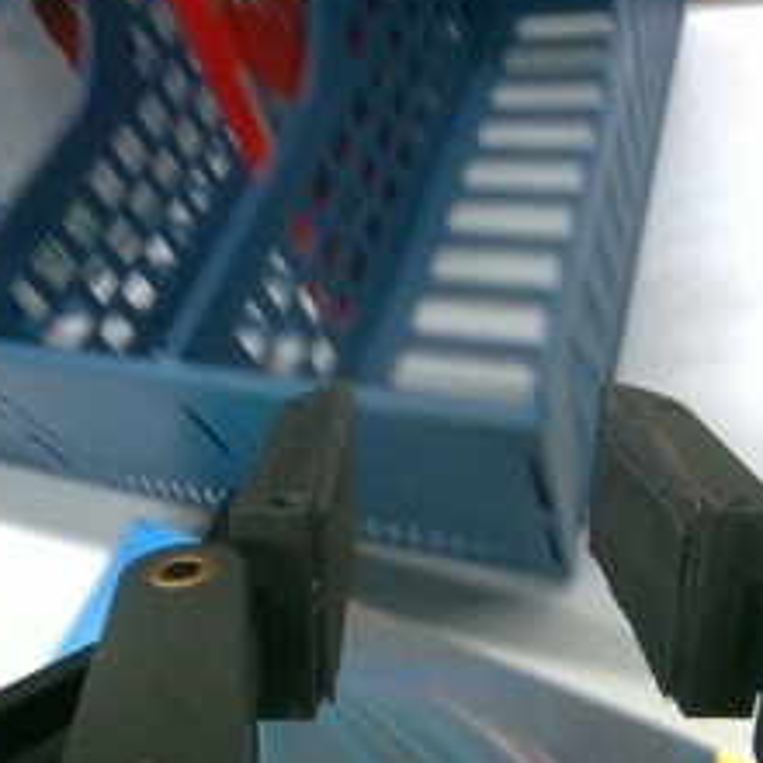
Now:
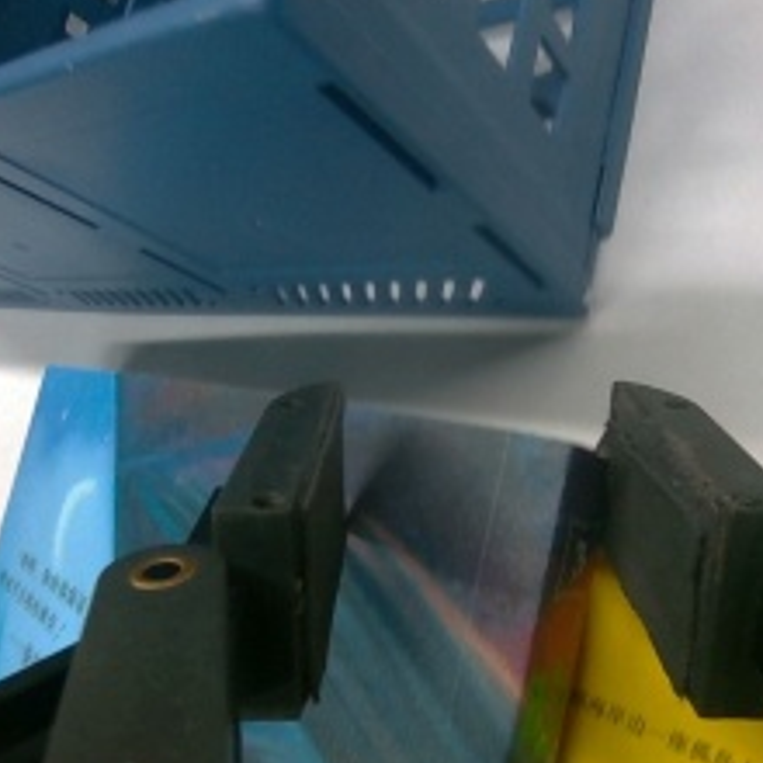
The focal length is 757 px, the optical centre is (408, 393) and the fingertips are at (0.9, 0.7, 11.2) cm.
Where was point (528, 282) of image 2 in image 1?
[548, 551]
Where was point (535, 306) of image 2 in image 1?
[530, 566]
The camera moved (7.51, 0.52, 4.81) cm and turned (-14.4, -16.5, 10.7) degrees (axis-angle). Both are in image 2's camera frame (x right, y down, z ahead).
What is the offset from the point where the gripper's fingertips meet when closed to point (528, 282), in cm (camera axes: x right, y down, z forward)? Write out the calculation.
Same point in image 1: (548, 551)
Lens distortion: small
Without the rotation = (548, 551) rotated by (14.4, 16.5, -10.7) degrees = (801, 312)
Shift in x = 801 - 528 = 273 px
Pixels from centre = 801 - 408 = 393 px
Depth = (focal length * move right - pixels from centre * move ahead) / shift = (757 * 7.51 - 393 * 4.81) / 273 = (5685.07 - 1890.33) / 273 = 3794.74 / 273 = 13.9 cm
Right of the camera = (x - centre x) * depth / focal length = (528 - 408) * 13.9 / 757 = 2.2 cm
Down from the camera = (y - centre y) * depth / focal length = (282 - 393) * 13.9 / 757 = -2.0 cm
Offset = (right, down, depth) - fingertips = (2.2, -2.0, 13.9) - (0.9, 0.7, 11.2) = (1.3, -2.7, 2.7) cm
Would the fingertips close on that exact spot? no
